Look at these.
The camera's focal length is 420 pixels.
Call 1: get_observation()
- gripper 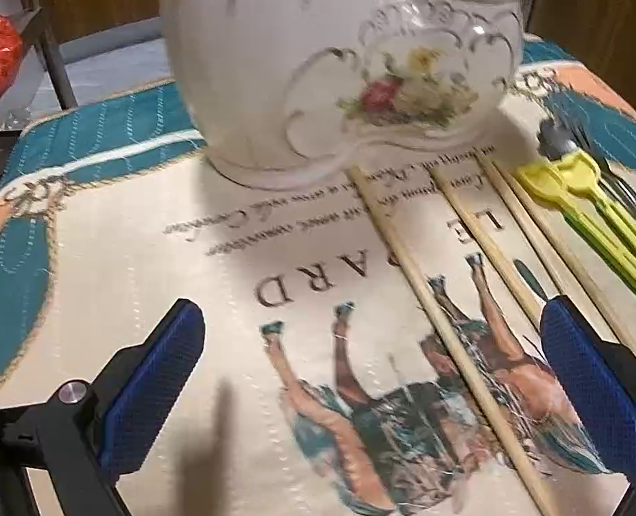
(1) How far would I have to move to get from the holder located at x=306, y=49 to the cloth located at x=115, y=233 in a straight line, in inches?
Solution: About 4.6 inches
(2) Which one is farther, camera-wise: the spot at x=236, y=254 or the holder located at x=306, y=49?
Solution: The spot at x=236, y=254
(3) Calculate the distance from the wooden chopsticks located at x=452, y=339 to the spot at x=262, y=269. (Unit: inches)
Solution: About 3.0 inches
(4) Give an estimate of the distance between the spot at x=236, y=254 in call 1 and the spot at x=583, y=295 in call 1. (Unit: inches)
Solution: About 5.7 inches
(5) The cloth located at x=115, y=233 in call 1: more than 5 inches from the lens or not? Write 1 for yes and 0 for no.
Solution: 1
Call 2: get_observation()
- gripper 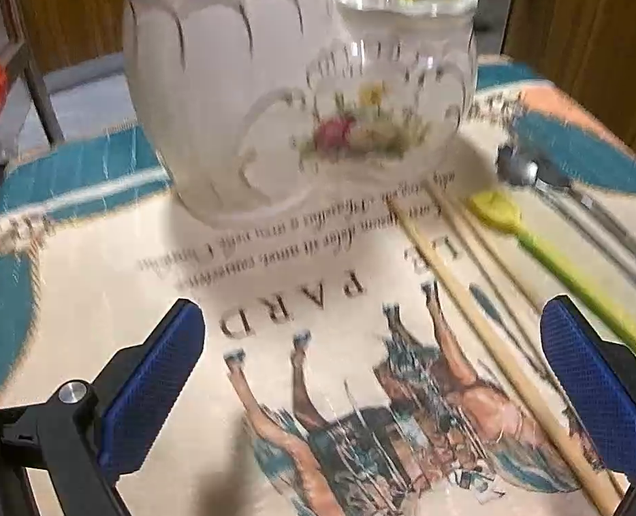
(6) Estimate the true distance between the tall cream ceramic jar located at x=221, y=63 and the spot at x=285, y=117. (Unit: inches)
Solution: About 1.3 inches
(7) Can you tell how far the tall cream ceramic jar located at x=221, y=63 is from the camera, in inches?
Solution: About 5.1 inches
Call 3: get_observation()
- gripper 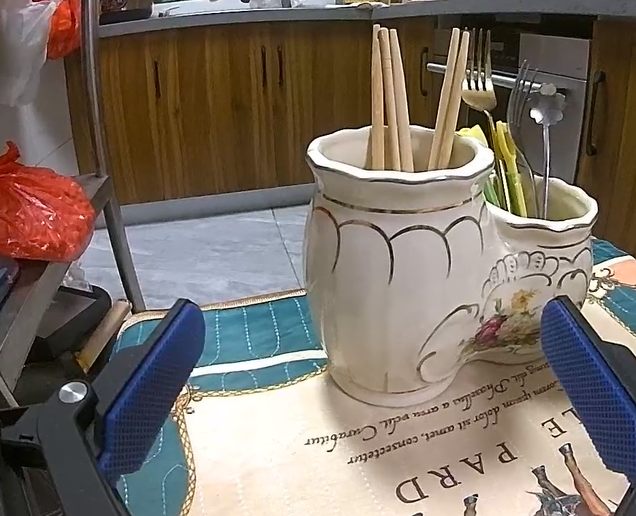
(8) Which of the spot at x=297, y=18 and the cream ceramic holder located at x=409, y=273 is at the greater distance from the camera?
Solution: The spot at x=297, y=18
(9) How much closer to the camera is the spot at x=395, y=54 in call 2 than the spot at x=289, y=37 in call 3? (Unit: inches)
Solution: 47.8 inches
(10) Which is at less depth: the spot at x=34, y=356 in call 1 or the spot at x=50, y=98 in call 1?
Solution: The spot at x=34, y=356 in call 1
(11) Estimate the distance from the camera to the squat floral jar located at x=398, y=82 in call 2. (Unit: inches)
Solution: About 6.5 inches
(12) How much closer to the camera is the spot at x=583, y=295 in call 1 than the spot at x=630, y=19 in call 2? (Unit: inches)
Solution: 8.3 inches
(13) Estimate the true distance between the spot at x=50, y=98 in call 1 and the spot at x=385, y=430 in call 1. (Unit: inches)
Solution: About 60.6 inches
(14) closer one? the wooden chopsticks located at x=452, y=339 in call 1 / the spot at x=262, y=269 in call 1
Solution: The wooden chopsticks located at x=452, y=339 in call 1
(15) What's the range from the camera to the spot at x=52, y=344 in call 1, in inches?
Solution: About 5.6 inches
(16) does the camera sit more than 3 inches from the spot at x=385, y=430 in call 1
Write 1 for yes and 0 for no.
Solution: 1
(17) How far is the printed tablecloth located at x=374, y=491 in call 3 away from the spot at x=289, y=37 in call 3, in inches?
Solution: About 59.5 inches
